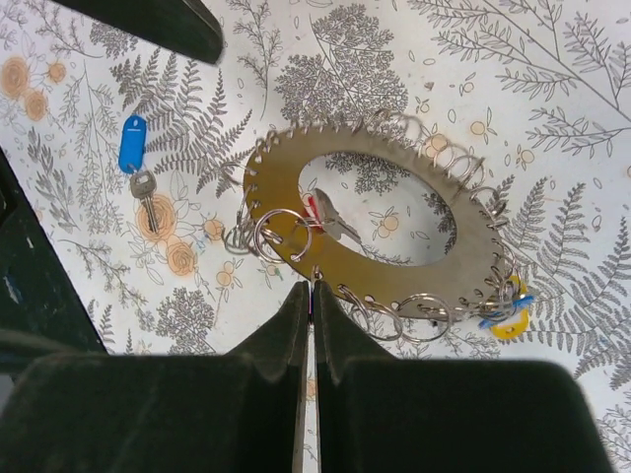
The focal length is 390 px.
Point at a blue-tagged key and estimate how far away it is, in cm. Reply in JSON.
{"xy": [134, 128], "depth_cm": 32.2}
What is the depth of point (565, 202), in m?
0.226
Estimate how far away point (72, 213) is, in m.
0.351
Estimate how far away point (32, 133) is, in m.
0.364
